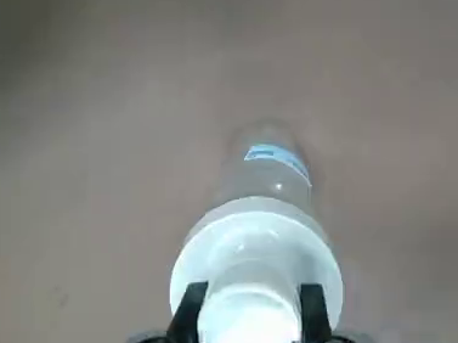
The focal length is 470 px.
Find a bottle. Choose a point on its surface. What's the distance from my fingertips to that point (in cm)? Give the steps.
Where the fingertips would meet: pixel (258, 303), depth ≈ 15.6 cm
Bottle: pixel (260, 245), depth ≈ 16.0 cm
Forward = object depth − fingertip depth = 16.0 − 15.6 = 0.4 cm
Right of the fingertips ≈ 0.0 cm
Down from the fingertips ≈ -1.8 cm
Total distance = √(forward² + right² + down²) = √(0.4² + 0.0² + (-1.8)²) = 1.8 cm
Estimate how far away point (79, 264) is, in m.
0.393
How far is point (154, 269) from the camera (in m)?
0.398
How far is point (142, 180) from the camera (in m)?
0.388
